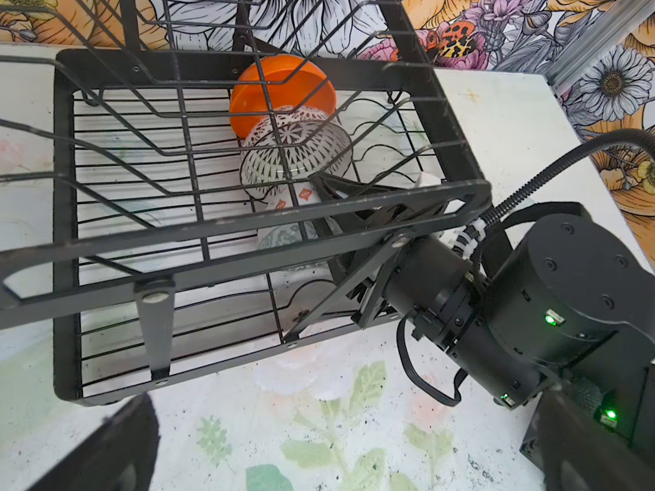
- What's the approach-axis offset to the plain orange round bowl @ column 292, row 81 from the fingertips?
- approximately 32.8 centimeters
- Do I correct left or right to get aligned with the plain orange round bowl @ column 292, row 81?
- left
